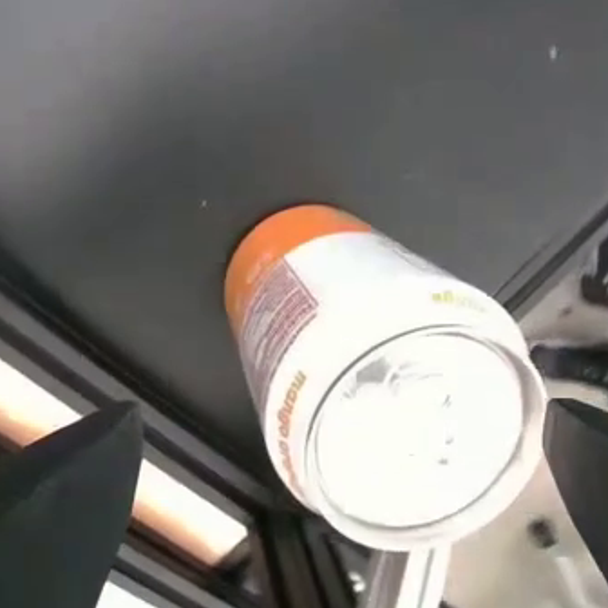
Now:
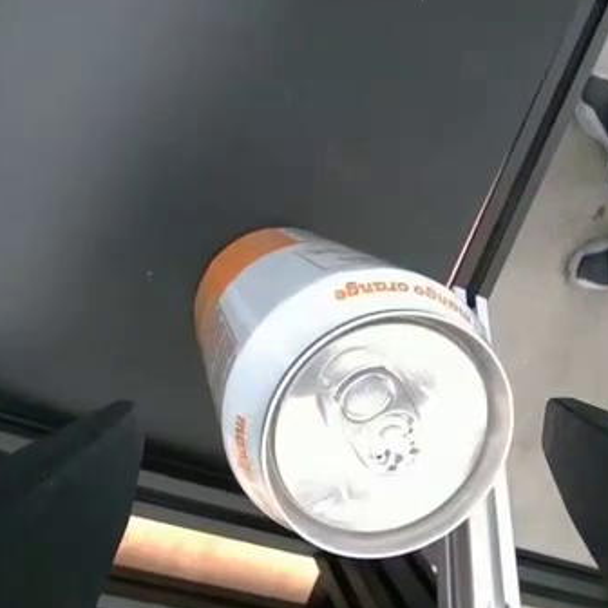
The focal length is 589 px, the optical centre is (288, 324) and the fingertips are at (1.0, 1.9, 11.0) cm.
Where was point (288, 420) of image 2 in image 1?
[343, 402]
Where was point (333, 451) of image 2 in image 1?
[376, 440]
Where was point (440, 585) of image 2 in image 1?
[362, 596]
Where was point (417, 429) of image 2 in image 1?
[454, 442]
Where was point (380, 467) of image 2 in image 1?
[409, 466]
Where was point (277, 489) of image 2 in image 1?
[311, 467]
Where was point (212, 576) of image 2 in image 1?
[139, 511]
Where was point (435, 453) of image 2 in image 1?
[458, 469]
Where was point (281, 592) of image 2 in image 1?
[194, 547]
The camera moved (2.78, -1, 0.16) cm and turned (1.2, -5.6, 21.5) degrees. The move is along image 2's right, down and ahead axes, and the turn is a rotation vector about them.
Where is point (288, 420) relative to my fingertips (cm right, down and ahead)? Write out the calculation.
In image 1: (343, 402)
Lens distortion: small
Without the rotation = (343, 402) rotated by (-1.2, 5.6, -21.5) degrees = (428, 379)
Disparity in x = 428 − 288 = 140 px
Pixels from centre = 428 − 288 = 140 px
Depth = (focal length × move right − pixels from centre × move ahead) ÷ disparity = (589 × 2.78 − 140 × 0.16) ÷ 140 = (1637.42 − 22.4) ÷ 140 = 1615.02 ÷ 140 = 11.5 cm
Right of the camera = (x − centre x) × depth ÷ focal length = (288 − 288) × 11.5 ÷ 589 = 0.0 cm
Down from the camera = (y − centre y) × depth ÷ focal length = (420 − 324) × 11.5 ÷ 589 = 1.9 cm
Offset = (right, down, depth) − fingertips = (0.0, 1.9, 11.5) − (1.0, 1.9, 11.0) = (-1.0, 0.0, 0.5) cm
Between the fingers? maybe
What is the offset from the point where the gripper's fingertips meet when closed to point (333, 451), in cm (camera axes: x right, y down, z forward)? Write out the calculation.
In image 1: (376, 440)
Lens distortion: small
Without the rotation = (376, 440) rotated by (-1.2, 5.6, -21.5) degrees = (475, 403)
Disparity in x = 475 − 333 = 142 px
Pixels from centre = 475 − 288 = 187 px
Depth = (focal length × move right − pixels from centre × move ahead) ÷ disparity = (589 × 2.78 − 187 × 0.16) ÷ 142 = (1637.42 − 29.92) ÷ 142 = 1607.5 ÷ 142 = 11.3 cm
Right of the camera = (x − centre x) × depth ÷ focal length = (333 − 288) × 11.3 ÷ 589 = 0.9 cm
Down from the camera = (y − centre y) × depth ÷ focal length = (451 − 324) × 11.3 ÷ 589 = 2.4 cm
Offset = (right, down, depth) − fingertips = (0.9, 2.4, 11.3) − (1.0, 1.9, 11.0) = (-0.1, 0.5, 0.3) cm
Between the fingers? yes
